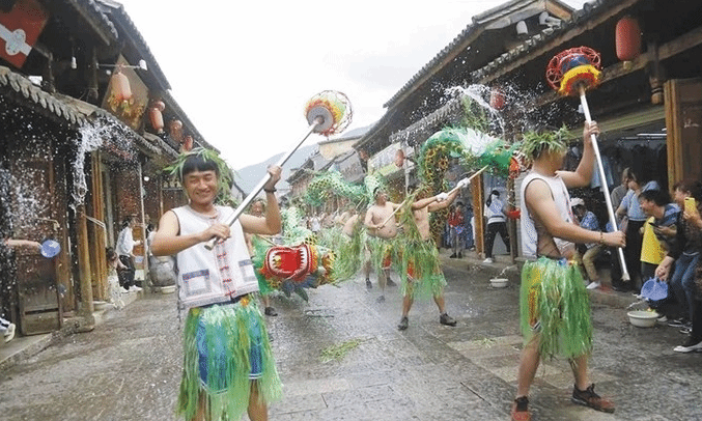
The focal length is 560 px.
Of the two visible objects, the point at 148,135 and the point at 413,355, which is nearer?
the point at 413,355

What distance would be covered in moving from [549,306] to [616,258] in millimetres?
4858

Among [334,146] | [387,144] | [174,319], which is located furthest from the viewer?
[334,146]

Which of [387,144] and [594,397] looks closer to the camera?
[594,397]

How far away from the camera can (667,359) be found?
479cm

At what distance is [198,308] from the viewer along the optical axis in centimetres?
301

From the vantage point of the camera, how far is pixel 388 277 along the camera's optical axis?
1041 centimetres

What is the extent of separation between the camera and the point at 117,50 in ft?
32.1

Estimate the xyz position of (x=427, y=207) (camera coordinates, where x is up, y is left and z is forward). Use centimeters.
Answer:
(3, -94, 689)

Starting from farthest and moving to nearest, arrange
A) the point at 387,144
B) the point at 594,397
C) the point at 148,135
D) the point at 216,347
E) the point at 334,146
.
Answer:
1. the point at 334,146
2. the point at 387,144
3. the point at 148,135
4. the point at 594,397
5. the point at 216,347

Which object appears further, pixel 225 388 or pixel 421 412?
pixel 421 412

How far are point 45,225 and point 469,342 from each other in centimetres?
551

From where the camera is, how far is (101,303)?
969cm

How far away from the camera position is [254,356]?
10.0ft

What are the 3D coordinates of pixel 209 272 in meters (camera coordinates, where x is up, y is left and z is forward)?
(-0.32, 0.74, 2.97)

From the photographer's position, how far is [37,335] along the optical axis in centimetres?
719

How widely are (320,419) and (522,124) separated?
8.22m

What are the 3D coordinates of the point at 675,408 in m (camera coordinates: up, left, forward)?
(-1.28, -2.11, 3.67)

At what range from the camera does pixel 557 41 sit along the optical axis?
24.7 ft

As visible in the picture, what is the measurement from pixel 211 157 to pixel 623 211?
6461mm

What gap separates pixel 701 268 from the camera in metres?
4.88

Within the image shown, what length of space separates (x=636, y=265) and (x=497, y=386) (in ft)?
14.6

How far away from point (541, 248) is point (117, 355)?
4.84 meters
